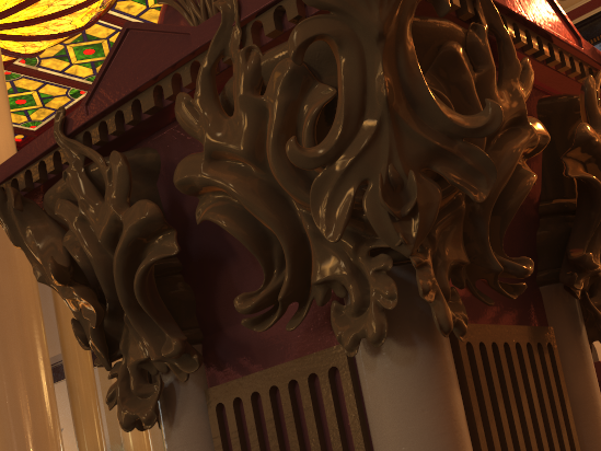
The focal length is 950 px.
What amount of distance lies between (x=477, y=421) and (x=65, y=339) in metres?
11.3

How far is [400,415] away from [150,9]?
9635 mm

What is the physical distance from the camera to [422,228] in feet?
2.13

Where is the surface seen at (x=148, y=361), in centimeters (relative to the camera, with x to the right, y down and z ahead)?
(-13, 11, 80)

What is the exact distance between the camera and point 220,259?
30.8 inches

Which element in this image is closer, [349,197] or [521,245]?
[349,197]

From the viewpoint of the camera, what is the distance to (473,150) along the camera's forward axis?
66 cm

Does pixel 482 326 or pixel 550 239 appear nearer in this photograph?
pixel 482 326

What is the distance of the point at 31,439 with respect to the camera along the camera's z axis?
4044 millimetres

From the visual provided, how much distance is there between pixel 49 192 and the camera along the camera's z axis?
0.83m

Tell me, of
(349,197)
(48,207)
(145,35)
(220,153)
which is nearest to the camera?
(349,197)

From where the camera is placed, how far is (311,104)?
2.19 feet

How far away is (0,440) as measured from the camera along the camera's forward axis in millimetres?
4030

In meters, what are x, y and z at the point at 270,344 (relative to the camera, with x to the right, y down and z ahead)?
(-0.02, 0.10, 0.76)

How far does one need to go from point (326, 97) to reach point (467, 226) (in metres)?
0.14

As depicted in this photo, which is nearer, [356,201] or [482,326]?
[356,201]

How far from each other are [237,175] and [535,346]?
12.4 inches

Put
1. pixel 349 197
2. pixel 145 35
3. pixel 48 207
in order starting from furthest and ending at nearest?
pixel 48 207 > pixel 145 35 > pixel 349 197

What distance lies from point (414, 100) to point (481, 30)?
0.10 meters

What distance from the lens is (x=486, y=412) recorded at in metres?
0.72

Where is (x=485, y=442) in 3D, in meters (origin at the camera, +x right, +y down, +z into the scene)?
(0.14, 0.16, 0.70)

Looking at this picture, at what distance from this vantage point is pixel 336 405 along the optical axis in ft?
2.33

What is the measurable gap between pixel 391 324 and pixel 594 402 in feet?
0.95
